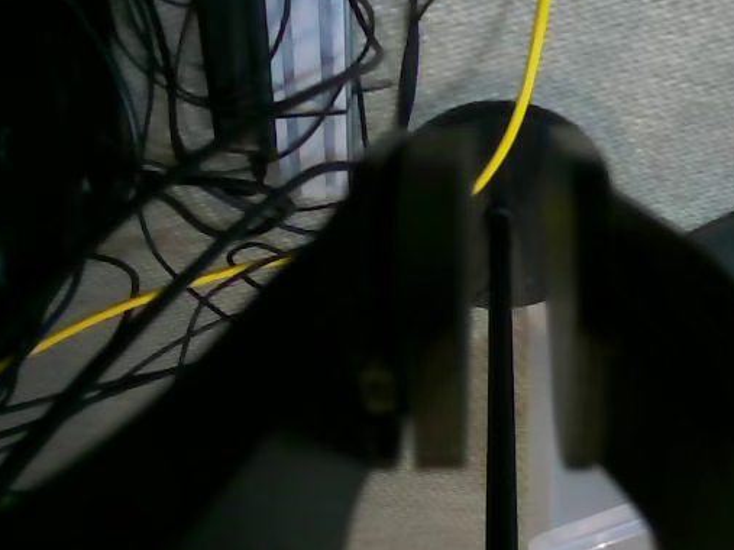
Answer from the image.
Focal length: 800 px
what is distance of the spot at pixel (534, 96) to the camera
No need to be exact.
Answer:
Approximately 626 millimeters.
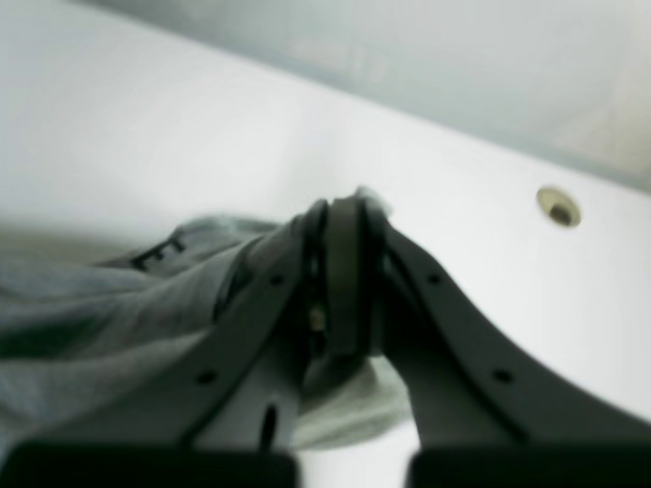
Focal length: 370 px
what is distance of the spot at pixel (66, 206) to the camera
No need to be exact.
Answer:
Approximately 361 millimeters.
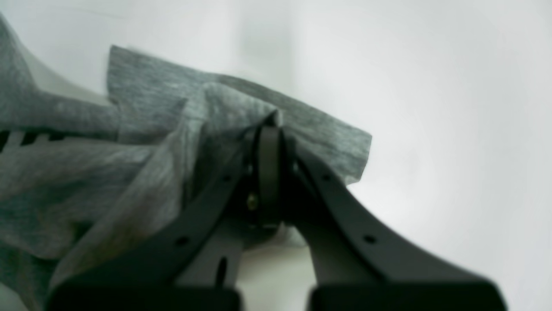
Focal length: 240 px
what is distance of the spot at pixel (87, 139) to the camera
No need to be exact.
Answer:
Approximately 123 millimeters.
